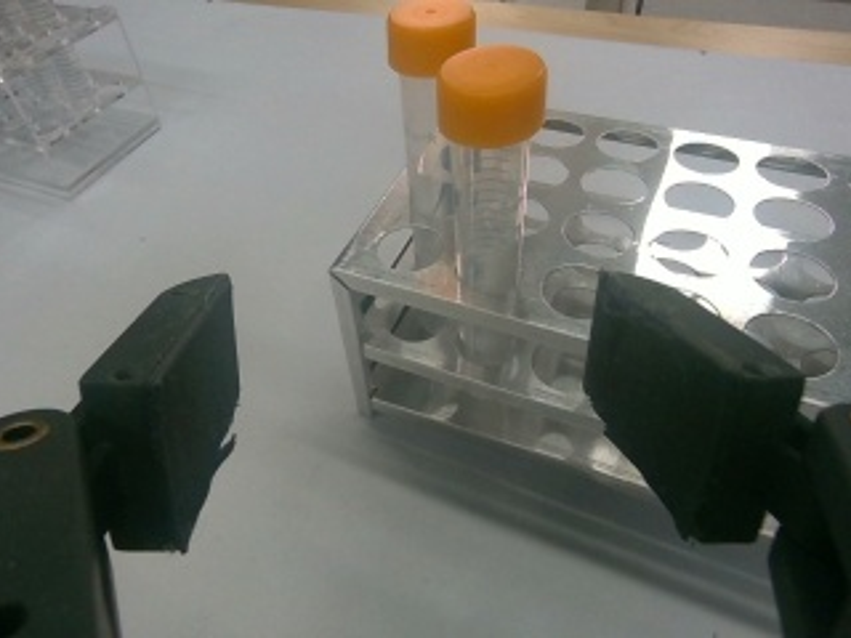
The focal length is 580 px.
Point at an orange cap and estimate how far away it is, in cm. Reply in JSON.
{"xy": [495, 75], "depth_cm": 10.7}
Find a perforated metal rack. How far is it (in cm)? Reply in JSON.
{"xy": [780, 232], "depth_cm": 15.3}
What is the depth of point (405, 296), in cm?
15.4
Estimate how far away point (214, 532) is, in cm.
18.7
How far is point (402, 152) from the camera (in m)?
0.325
